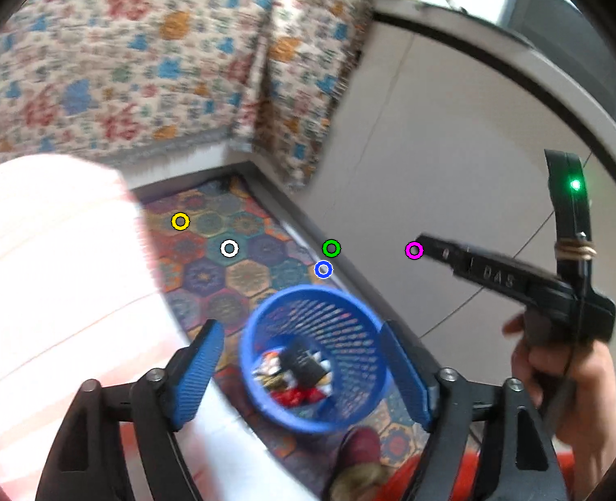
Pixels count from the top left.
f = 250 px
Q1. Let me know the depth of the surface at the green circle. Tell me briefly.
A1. Roughly 792 millimetres from the viewpoint.

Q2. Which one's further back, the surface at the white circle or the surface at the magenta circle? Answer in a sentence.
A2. The surface at the white circle, it's more distant.

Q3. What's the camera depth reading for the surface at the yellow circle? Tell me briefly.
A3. 791 millimetres from the camera.

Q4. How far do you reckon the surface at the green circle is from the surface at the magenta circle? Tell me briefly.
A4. Best guess: 287 millimetres.

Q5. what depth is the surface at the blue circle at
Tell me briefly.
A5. Around 835 millimetres.

